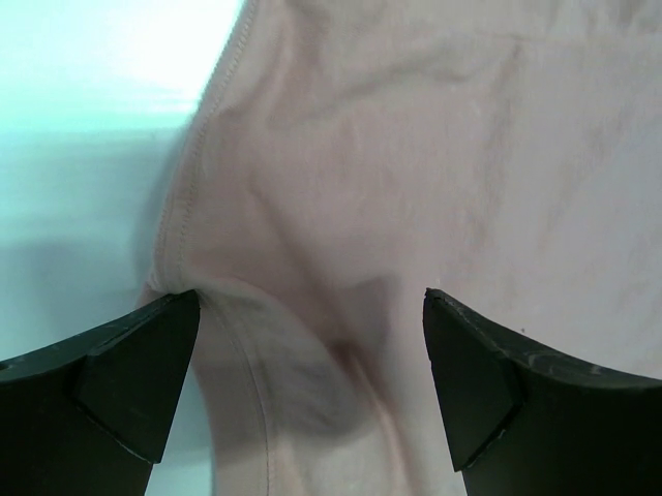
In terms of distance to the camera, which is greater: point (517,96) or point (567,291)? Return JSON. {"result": "point (567,291)"}
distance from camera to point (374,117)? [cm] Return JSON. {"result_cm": 15.8}
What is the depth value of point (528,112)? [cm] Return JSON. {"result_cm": 17.7}
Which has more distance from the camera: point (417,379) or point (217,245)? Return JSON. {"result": "point (417,379)"}
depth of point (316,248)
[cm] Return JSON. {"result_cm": 15.8}
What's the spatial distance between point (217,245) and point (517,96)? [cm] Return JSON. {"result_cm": 14.1}
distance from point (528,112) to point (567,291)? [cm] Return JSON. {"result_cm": 9.5}
